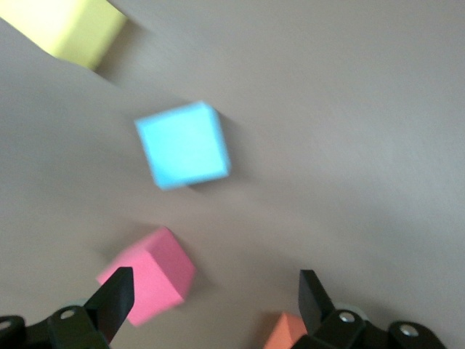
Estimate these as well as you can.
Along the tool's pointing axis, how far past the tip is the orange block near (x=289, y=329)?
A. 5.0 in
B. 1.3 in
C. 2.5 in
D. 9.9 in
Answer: A
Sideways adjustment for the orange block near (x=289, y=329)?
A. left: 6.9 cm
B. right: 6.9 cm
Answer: B
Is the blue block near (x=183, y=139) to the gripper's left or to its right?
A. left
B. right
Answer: A
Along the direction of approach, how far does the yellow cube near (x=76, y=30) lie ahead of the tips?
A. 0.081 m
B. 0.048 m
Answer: A
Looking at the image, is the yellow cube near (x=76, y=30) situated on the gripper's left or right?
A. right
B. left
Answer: B
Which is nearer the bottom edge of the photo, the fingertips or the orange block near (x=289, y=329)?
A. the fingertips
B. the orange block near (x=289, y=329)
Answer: B
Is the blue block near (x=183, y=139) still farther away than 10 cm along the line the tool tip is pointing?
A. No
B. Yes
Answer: A
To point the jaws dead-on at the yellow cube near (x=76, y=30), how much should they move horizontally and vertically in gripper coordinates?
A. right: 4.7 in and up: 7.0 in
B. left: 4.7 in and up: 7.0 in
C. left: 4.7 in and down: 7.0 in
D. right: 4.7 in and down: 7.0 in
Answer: B
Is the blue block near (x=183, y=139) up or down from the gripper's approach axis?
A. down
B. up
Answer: B
